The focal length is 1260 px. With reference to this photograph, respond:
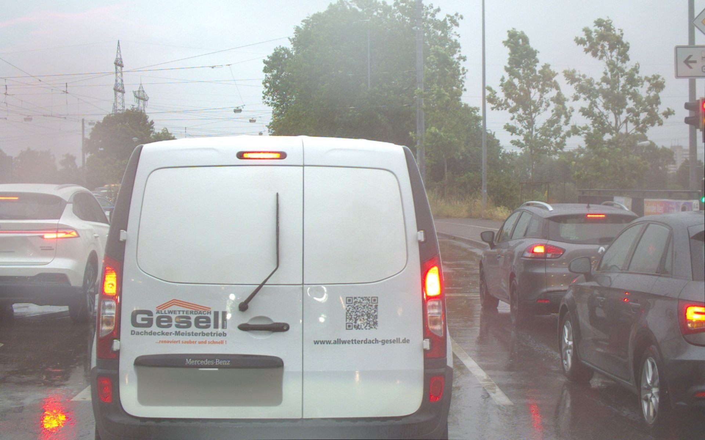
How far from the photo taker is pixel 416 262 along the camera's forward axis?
19.2ft

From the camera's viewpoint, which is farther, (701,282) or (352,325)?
(701,282)

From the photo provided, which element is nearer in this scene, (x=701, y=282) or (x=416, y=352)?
(x=416, y=352)

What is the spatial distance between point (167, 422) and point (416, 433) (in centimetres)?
114

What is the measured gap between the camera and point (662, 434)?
748 cm

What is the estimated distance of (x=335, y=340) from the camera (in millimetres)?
5792

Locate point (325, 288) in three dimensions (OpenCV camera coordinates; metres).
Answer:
(-0.11, 0.33, 5.74)

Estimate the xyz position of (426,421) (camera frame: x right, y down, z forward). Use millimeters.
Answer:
(349, 940, 5781)

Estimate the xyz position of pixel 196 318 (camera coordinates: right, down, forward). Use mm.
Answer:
(-702, 470, 5767)

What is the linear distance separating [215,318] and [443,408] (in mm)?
1132

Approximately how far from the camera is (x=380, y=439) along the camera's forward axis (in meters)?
5.72

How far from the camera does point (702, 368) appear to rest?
7111 millimetres

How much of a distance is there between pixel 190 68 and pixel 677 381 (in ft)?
12.0

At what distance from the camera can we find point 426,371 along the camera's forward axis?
580 centimetres

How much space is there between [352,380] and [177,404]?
808mm

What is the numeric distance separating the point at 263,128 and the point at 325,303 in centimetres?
85

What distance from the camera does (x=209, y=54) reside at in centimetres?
574

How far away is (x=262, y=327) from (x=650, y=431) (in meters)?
2.90

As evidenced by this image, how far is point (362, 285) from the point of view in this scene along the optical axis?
5.79m

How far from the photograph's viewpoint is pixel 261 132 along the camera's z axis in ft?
18.9
